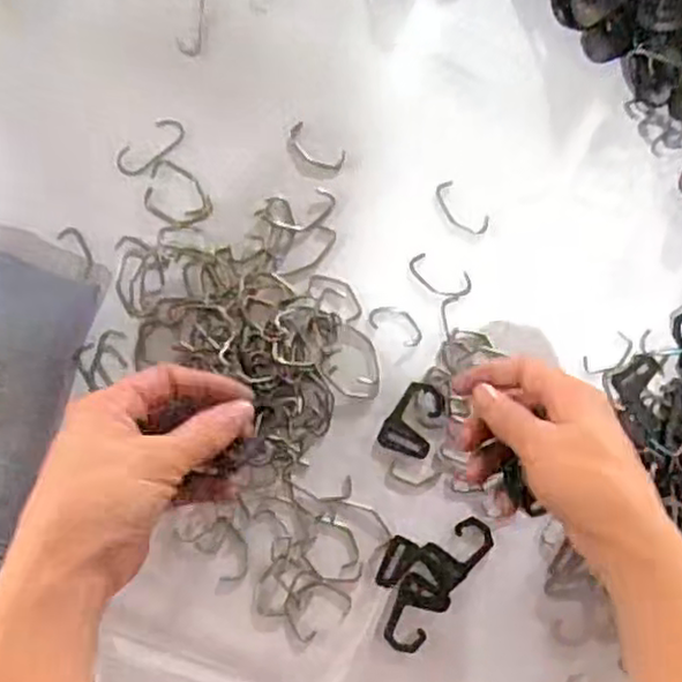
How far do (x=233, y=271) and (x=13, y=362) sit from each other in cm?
12.3

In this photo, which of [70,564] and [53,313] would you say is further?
[53,313]

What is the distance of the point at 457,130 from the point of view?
0.478 meters

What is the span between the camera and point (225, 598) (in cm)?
42.1

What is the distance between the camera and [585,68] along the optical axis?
1.617 ft

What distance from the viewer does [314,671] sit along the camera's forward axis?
1.382 feet

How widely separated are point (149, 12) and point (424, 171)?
0.564 ft

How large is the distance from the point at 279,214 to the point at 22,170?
13.8 cm

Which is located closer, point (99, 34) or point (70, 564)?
point (70, 564)

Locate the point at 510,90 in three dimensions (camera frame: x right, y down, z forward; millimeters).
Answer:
(101, -145, 487)

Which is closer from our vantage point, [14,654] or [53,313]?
[14,654]

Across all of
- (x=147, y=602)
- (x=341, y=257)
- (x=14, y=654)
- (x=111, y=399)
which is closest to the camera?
(x=14, y=654)

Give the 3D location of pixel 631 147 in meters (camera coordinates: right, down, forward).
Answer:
(0.176, -0.115, 0.489)

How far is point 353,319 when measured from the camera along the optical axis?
45.4cm

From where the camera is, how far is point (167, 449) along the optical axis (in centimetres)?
33.9

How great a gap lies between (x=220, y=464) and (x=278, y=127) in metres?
0.204

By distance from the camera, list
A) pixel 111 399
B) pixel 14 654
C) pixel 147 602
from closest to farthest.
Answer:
pixel 14 654 → pixel 111 399 → pixel 147 602

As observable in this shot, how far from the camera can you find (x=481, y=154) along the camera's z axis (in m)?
0.478

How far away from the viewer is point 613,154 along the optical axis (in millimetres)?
488

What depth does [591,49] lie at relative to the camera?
1.616 feet

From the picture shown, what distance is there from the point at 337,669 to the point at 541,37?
1.274 ft

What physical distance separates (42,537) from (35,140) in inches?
9.55

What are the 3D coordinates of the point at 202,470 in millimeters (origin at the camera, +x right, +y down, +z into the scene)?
(-66, 62, 375)
